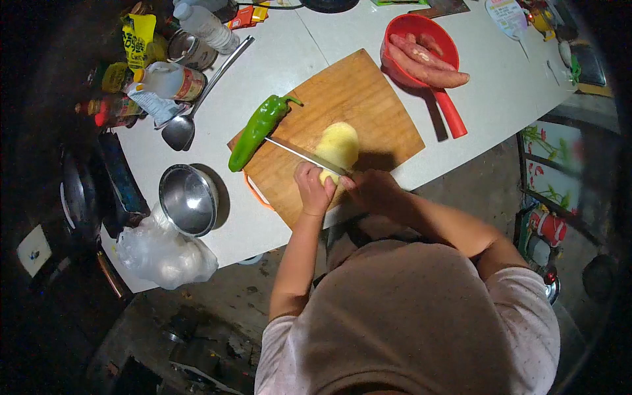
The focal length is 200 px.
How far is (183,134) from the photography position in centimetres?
43.5

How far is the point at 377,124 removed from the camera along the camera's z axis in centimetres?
41.9

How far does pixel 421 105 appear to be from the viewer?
0.416 meters

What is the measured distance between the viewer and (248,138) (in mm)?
398

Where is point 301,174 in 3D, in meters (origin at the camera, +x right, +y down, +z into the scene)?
(-0.035, -0.035, 0.382)

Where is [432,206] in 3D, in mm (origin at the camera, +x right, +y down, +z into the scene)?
(177, 22, 281)

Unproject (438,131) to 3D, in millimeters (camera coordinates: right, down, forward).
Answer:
(301, -157, 430)

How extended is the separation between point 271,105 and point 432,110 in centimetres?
38.0

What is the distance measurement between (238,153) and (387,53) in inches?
15.06

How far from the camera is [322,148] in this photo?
40.9cm

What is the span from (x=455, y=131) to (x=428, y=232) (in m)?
0.217

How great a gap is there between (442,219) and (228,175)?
481 mm

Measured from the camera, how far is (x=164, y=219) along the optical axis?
44.5 cm

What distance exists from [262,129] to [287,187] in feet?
0.489

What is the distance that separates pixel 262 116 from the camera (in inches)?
14.80

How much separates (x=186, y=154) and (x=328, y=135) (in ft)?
1.269

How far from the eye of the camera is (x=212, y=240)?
1.811ft

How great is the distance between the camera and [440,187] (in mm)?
1234
